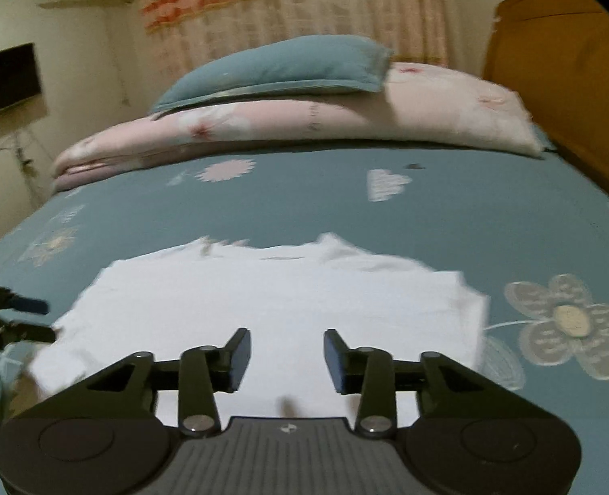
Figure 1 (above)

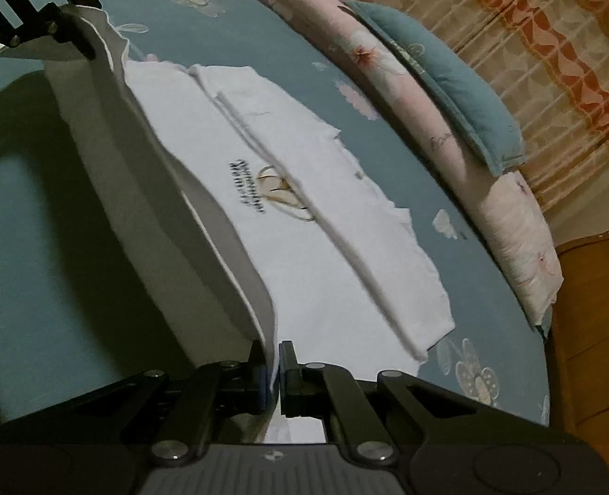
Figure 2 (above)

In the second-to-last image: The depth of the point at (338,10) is 1673 millimeters.
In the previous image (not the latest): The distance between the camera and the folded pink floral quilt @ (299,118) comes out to 696 millimeters.
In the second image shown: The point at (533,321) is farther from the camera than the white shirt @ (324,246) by 479 millimeters.
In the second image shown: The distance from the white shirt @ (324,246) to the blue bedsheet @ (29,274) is 267 millimeters.
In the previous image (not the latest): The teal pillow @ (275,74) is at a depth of 680 millimeters.
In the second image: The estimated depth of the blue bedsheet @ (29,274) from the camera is 158 millimeters.
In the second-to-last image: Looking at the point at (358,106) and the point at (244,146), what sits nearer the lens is the point at (358,106).
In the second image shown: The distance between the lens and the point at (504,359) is 560 millimeters.
